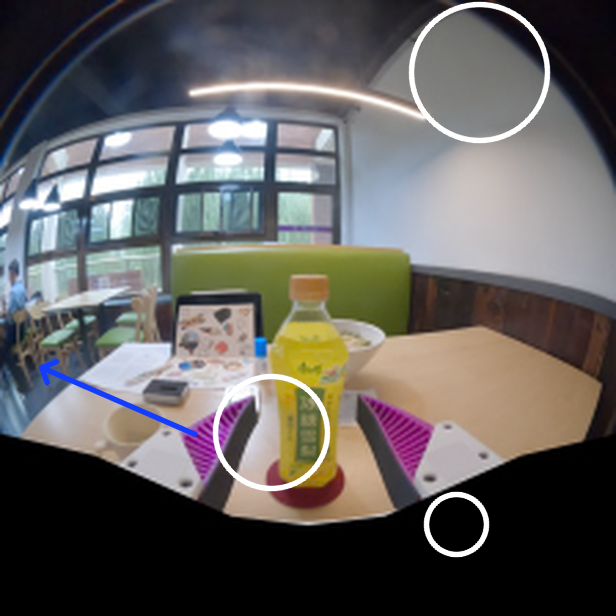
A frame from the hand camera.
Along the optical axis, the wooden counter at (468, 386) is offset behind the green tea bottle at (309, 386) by 24 cm.
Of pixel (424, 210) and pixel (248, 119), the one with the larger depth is pixel (248, 119).
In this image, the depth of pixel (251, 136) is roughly 262 cm.
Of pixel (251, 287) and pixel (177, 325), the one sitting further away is pixel (251, 287).
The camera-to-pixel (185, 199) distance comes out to 256 cm.
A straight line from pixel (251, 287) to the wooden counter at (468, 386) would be 105 cm long.
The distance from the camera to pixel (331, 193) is 312 cm.
